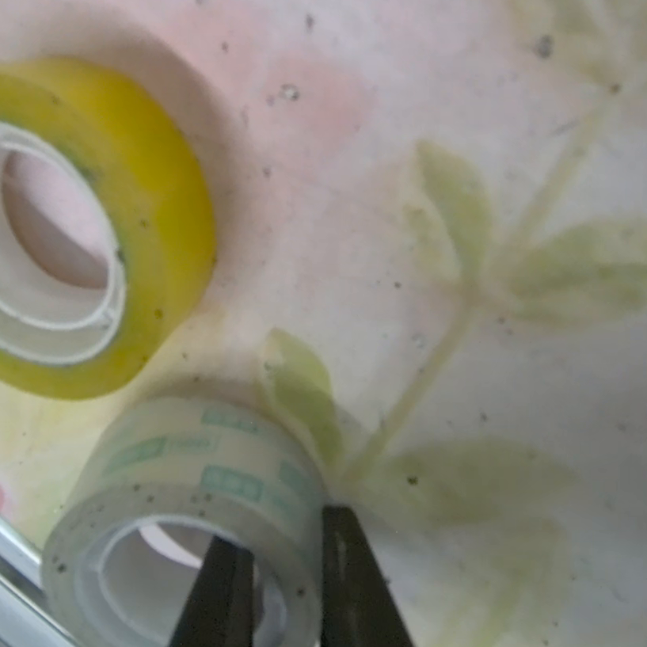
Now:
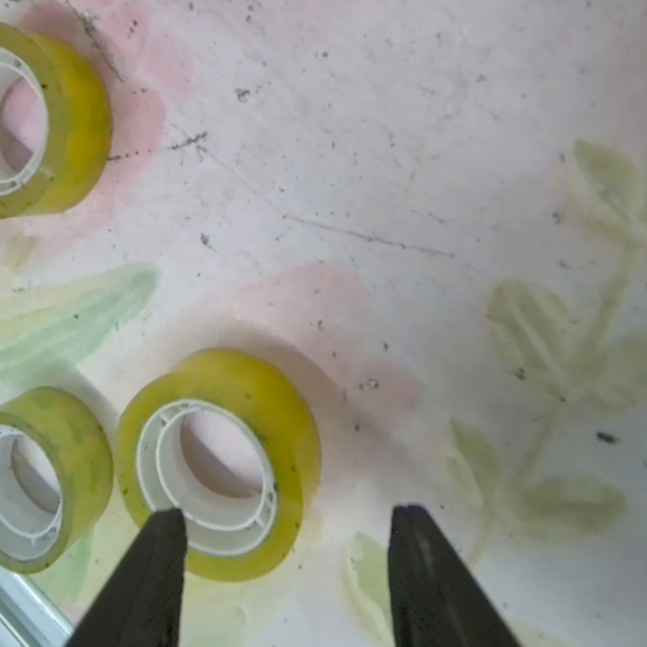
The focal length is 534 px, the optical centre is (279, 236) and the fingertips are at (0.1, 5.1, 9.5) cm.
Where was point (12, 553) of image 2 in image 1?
out of view
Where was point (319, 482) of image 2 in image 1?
[214, 261]
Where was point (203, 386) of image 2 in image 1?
out of view
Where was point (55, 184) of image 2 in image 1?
out of view
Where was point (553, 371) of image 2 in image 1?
[604, 36]
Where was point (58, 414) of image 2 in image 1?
out of view
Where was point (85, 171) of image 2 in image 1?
out of view
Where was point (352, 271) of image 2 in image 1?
out of view
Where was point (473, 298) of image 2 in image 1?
out of view
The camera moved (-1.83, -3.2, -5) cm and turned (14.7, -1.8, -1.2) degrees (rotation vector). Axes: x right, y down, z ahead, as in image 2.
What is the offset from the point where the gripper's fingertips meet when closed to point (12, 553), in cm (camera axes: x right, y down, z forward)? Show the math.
Match in image 1: out of view, so can't triangulate
Estimated depth ≈ 14.7 cm
Right of the camera ≈ -7.4 cm
Down from the camera ≈ 8.2 cm
From the fingertips = (right, down, depth) − fingertips = (-7.4, 8.2, 14.7) − (0.1, 5.1, 9.5) = (-7.5, 3.1, 5.2) cm
Is that point where the fingertips would close? no
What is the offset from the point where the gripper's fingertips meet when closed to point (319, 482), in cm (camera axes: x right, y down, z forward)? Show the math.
Match in image 1: (214, 261)
Lens distortion: small
With the camera's turn undone = (214, 261) rotated by (-14.7, 1.8, 1.2) degrees = (226, 402)
Disparity in x = 226 − 319 = -93 px
Pixels from centre = 226 − 279 = -53 px
Depth = (focal length × move right − pixels from centre × move ahead) ÷ disparity = (534 × (-1.83) − (-53) × (-5)) ÷ (-93) = (-977.22 − 265) ÷ (-93) = -1242.22 ÷ (-93) = 13.4 cm
Right of the camera ≈ 1.0 cm
Down from the camera ≈ 5.7 cm
From the fingertips = (right, down, depth) − fingertips = (1.0, 5.7, 13.4) − (0.1, 5.1, 9.5) = (0.9, 0.6, 3.9) cm
Is that point where the fingertips would close? no
